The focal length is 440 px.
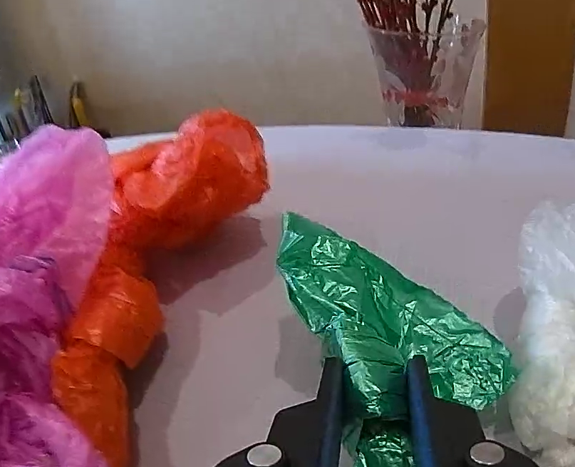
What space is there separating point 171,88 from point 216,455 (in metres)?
0.964

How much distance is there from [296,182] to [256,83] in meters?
0.687

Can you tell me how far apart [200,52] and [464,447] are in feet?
3.129

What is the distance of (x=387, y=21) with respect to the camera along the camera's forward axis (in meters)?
0.423

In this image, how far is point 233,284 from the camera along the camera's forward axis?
0.703 ft

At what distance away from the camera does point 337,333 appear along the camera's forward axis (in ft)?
0.400

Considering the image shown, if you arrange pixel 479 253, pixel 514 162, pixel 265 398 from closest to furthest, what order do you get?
pixel 265 398, pixel 479 253, pixel 514 162

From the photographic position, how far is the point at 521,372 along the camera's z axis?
0.124 meters

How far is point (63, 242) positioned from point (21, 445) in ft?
0.253

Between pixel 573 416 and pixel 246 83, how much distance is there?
90.6 cm

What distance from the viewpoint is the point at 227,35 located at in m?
0.842

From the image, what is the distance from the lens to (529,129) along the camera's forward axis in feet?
2.362

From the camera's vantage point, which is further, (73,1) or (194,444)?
(73,1)

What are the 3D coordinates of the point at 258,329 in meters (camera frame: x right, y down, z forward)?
(-0.013, 0.042, 0.189)

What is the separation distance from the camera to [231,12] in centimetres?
80.7

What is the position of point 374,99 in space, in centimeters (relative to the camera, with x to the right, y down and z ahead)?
(16.3, -26.5, 82.7)

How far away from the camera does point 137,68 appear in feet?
3.176

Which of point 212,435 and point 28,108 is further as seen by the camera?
point 28,108

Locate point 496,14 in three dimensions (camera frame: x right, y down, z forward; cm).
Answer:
(33.1, -37.8, 61.3)

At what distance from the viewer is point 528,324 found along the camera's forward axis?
0.437 ft

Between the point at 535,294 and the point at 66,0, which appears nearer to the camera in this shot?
the point at 535,294

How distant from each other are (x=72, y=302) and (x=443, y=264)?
162 millimetres

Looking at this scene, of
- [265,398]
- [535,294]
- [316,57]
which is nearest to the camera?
[535,294]
